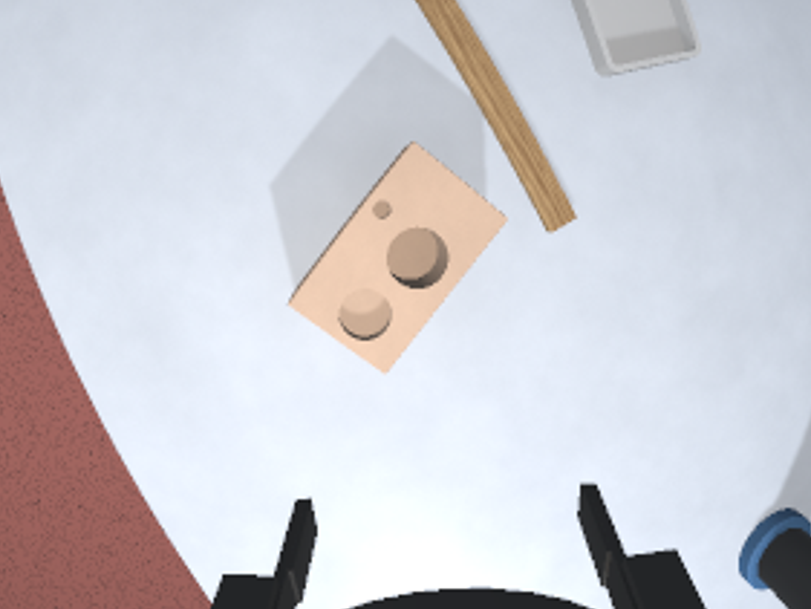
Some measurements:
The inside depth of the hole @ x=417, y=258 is 0.04 metres.
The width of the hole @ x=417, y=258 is 0.04 metres.
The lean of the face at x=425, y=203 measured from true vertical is 90 degrees.
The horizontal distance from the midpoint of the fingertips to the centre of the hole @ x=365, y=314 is 0.02 metres.
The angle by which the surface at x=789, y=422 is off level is 0 degrees.
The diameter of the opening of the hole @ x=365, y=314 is 0.03 metres.
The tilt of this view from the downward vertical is 12 degrees.
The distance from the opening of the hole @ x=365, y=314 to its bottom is 0.01 metres.
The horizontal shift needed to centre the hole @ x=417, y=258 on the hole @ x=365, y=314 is 0.04 metres.
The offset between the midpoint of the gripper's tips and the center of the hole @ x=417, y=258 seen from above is 0.05 metres.
